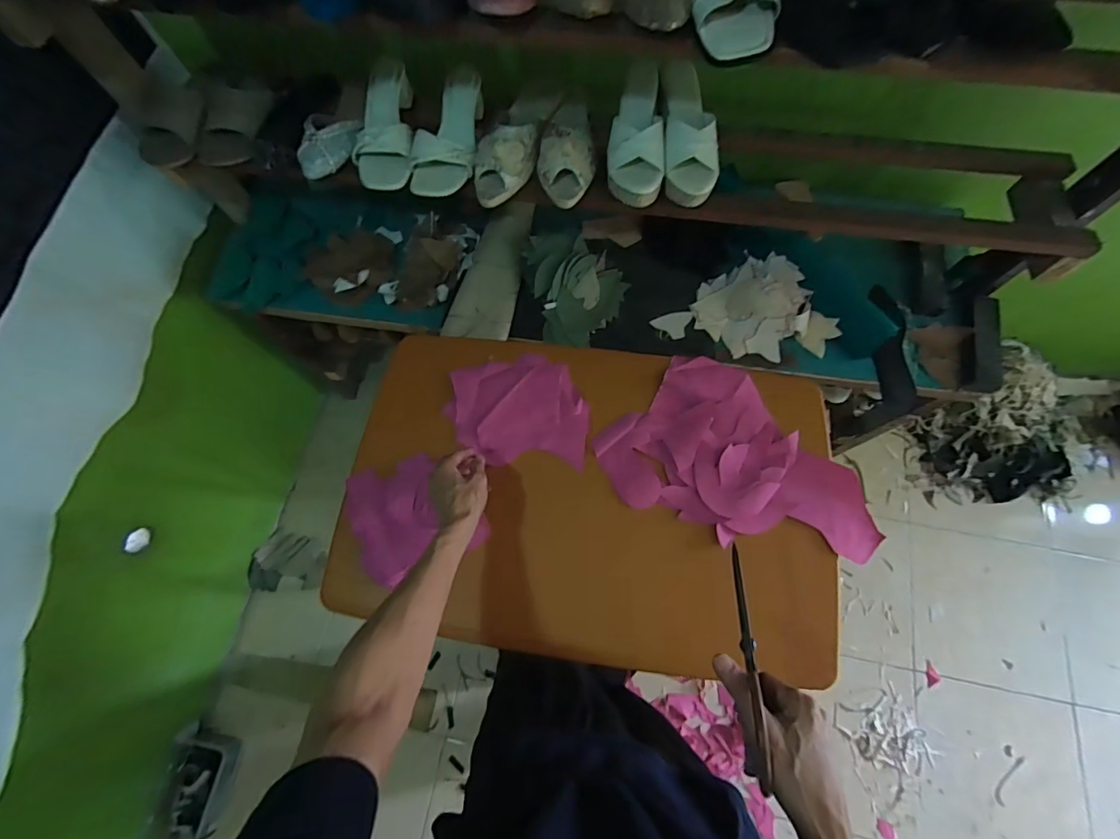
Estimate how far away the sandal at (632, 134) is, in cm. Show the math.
Opposite edges: (636, 61), (636, 209)
Physical size across the line of sight ≈ 22.7 cm
Size in the image = 209 − 61 = 148 px
Focal length ≈ 470 px
Depth = focal length × physical size / size in the image = 470 × 22.7 / 148 = 72.1 cm
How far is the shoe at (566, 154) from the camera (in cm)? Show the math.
Opposite edges: (577, 100), (559, 208)
Physical size across the line of sight ≈ 17.4 cm
Size in the image = √((577 − 559)² + (208 − 100)²) = 109 px
Depth = focal length × physical size / size in the image = 470 × 17.4 / 109 = 75.0 cm
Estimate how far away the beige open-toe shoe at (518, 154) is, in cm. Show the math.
Opposite edges: (533, 90), (487, 208)
Physical size across the line of sight ≈ 20.2 cm
Size in the image = √((533 − 487)² + (208 − 90)²) = 127 px
Depth = focal length × physical size / size in the image = 470 × 20.2 / 127 = 74.8 cm
